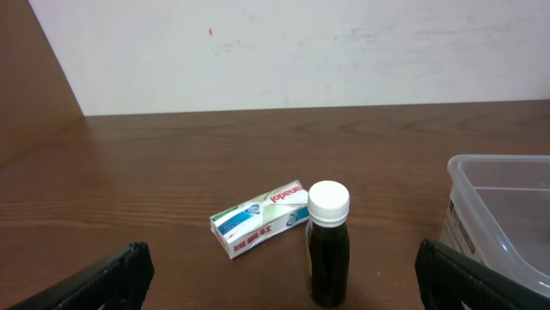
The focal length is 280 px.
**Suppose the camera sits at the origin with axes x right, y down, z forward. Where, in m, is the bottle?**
(0.036, 0.060, 0.200)

